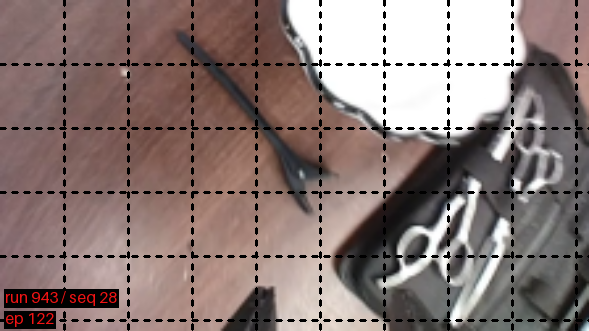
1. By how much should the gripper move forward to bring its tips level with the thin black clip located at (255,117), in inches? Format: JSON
{"result_in": 3.9}
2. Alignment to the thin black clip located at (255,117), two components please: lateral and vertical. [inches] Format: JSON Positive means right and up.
{"right_in": -1.6, "up_in": 0.7}
